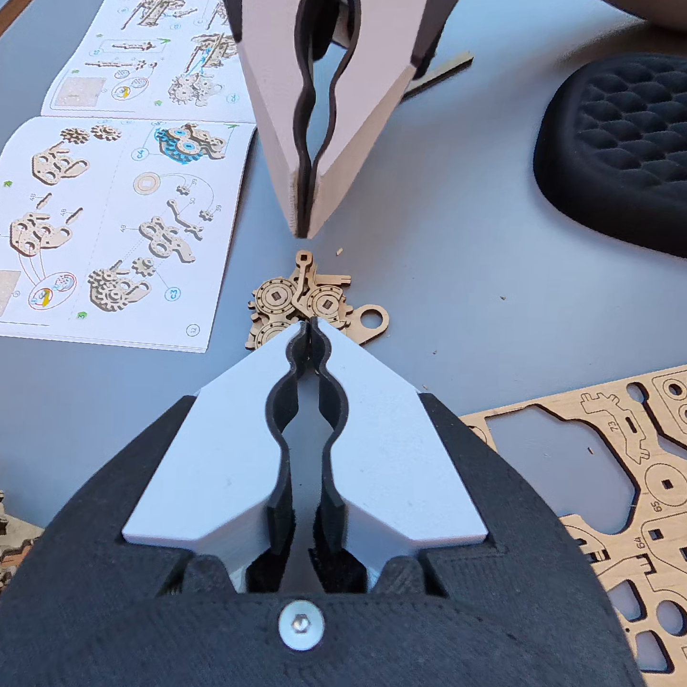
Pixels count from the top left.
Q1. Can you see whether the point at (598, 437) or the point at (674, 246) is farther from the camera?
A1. the point at (674, 246)

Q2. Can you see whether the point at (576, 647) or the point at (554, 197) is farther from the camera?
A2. the point at (554, 197)

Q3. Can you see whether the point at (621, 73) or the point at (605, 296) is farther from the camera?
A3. the point at (621, 73)

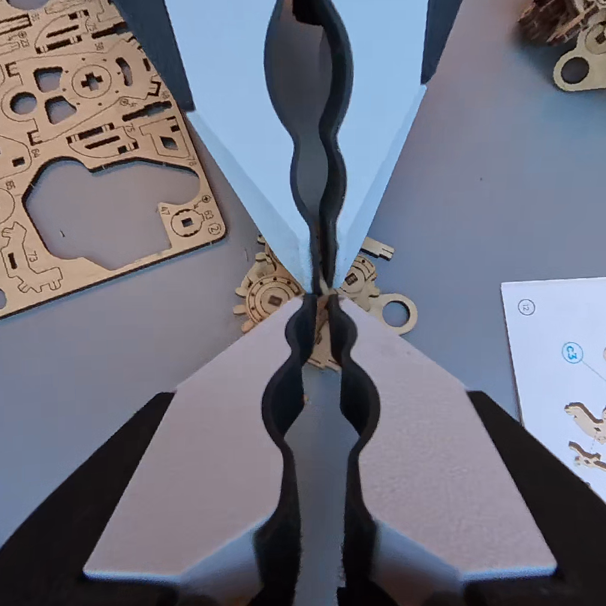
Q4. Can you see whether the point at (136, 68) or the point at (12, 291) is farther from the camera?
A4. the point at (136, 68)

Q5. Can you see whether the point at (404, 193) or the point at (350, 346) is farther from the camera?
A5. the point at (404, 193)

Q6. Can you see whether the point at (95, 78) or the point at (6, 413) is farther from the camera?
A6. the point at (95, 78)

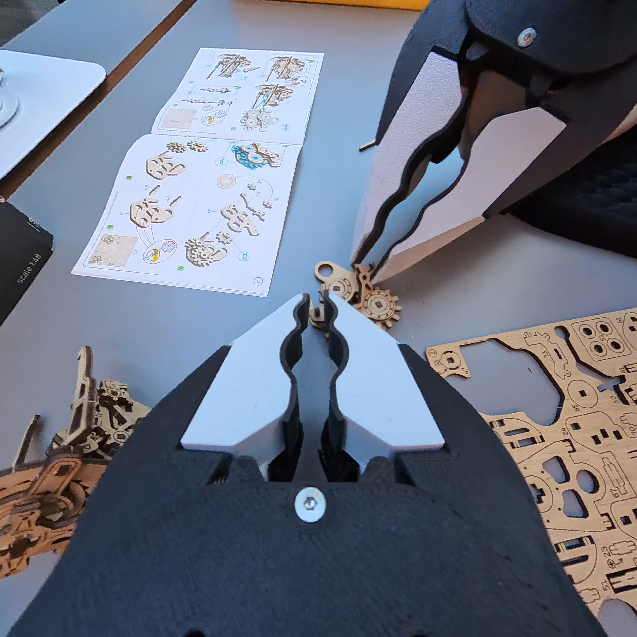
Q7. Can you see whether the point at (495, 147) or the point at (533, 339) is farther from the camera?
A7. the point at (533, 339)

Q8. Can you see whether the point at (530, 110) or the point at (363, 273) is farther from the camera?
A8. the point at (363, 273)

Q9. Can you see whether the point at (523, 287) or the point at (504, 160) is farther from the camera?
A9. the point at (523, 287)

